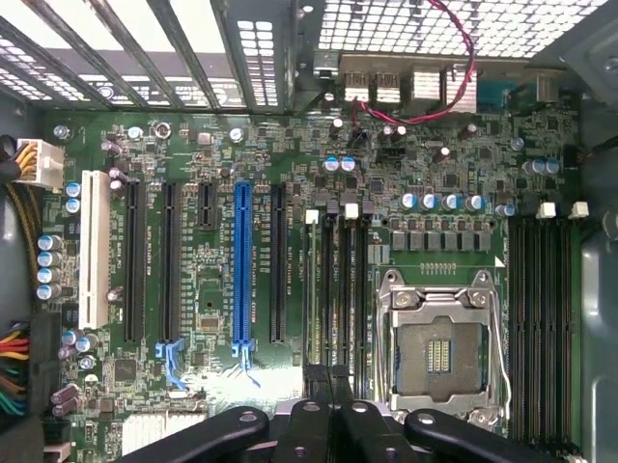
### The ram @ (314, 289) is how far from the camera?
about 222 millimetres

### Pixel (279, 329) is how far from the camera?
about 219 millimetres

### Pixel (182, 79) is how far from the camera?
about 182 millimetres

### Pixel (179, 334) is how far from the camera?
about 218 millimetres

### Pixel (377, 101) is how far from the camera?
about 214 millimetres

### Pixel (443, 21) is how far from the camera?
about 163 millimetres

